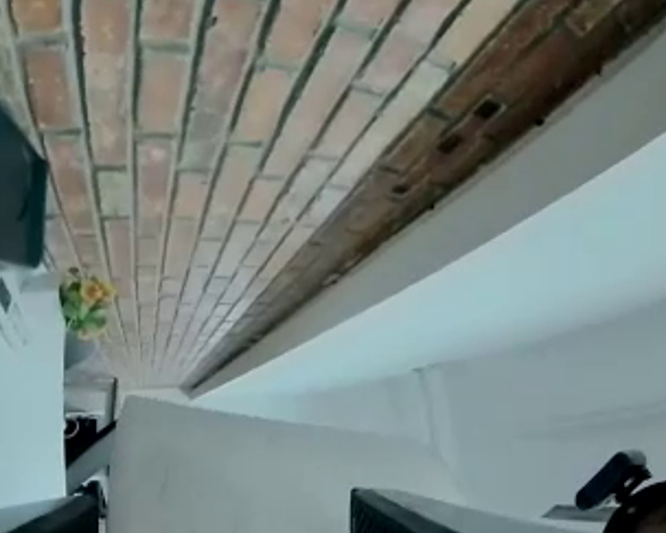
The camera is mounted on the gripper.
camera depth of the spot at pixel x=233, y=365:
166.6 cm
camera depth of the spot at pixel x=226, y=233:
63.4 cm
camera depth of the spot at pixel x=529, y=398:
147.9 cm
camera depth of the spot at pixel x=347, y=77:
39.6 cm
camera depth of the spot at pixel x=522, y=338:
131.7 cm
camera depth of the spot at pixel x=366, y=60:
38.0 cm
